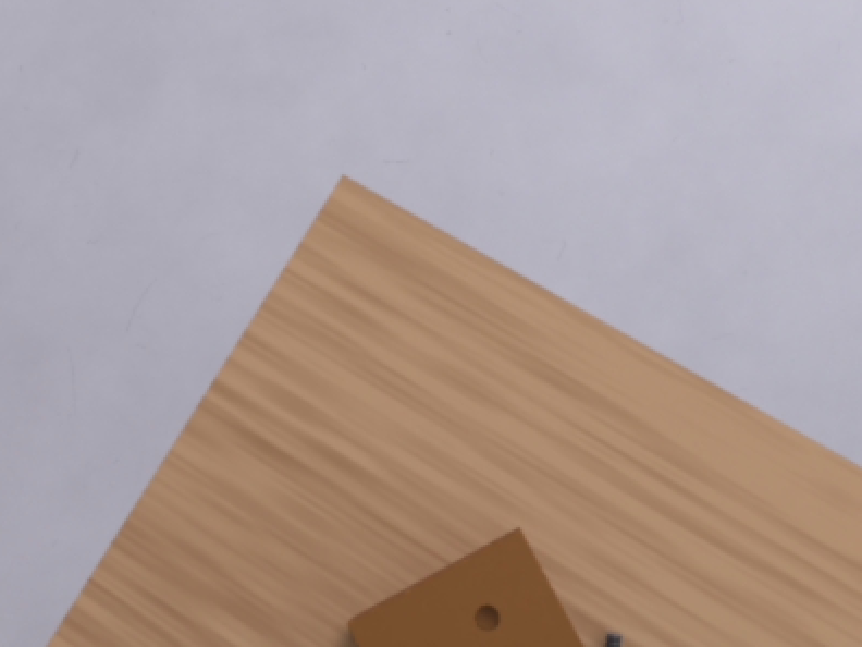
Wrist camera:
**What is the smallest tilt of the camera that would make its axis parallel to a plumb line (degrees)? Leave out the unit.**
10

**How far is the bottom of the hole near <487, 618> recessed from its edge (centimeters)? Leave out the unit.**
0.6

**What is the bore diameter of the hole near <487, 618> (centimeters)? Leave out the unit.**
0.9

